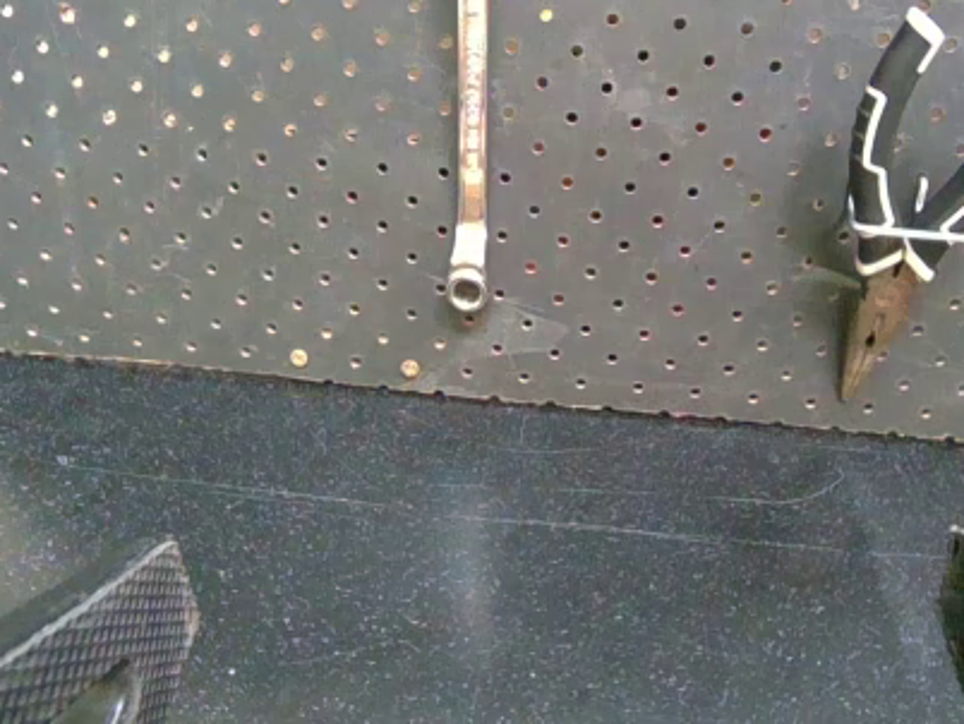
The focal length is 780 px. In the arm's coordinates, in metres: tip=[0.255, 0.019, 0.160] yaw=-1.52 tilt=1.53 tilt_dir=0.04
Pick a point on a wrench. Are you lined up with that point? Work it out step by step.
Wrench: pixel (471, 89)
Going straight down, the gripper lands: below the picture
Gap right in the picture ≈ -0.044 m
Gap up in the picture ≈ 0.237 m
Picture right, in the arm's axes = (cos(yaw), sin(yaw)) = (cos(-1.52), sin(-1.52)) = (0.051, -0.999)
Picture up, in the arm's axes = (-sin(yaw), cos(yaw)) = (0.999, 0.051)
Move = gap right * picture right + gap up * picture up = -0.044 * (0.051, -0.999) + 0.237 * (0.999, 0.051) = (0.235, 0.056) m
Goal = tip + move = (0.255, 0.019) + (0.235, 0.056) = (0.490, 0.075) m
Length of the move = sqrt(0.235^2 + 0.056^2) = 0.242 m
Lined up (within 0.02 m)? 0.242 >= 0.02, so no
